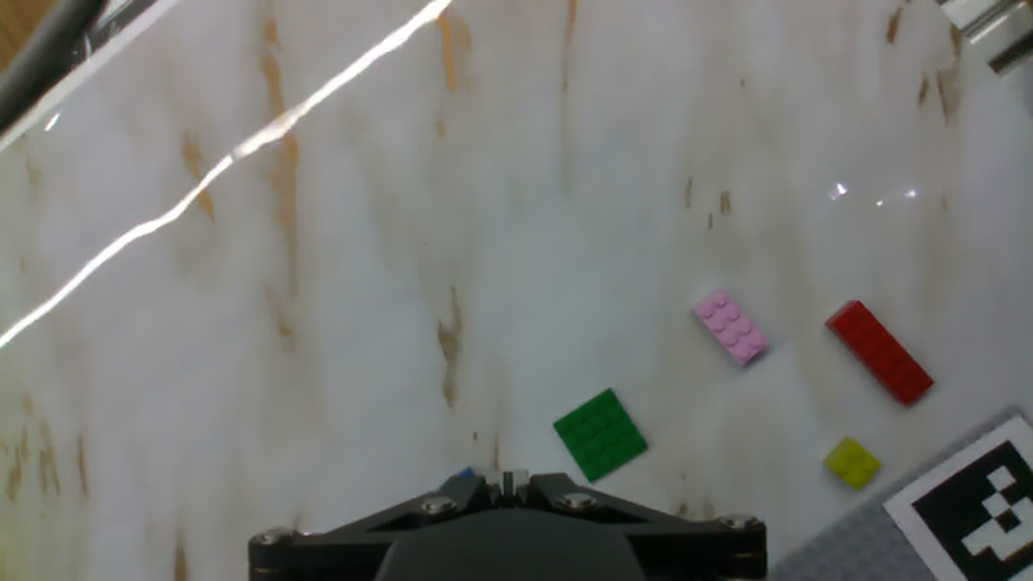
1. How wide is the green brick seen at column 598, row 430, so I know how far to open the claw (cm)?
3.1 cm
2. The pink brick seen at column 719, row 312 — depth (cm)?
32.9 cm
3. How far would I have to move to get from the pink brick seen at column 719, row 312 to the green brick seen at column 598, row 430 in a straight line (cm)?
7.7 cm
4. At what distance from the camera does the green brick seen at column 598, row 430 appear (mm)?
338 mm
